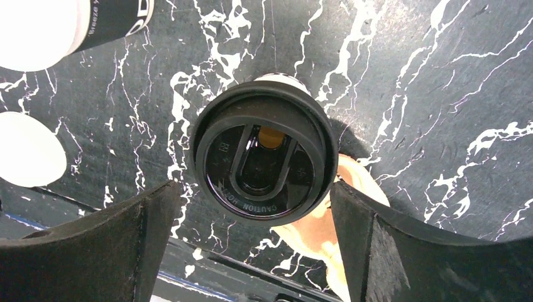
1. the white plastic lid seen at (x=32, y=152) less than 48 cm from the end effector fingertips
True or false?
True.
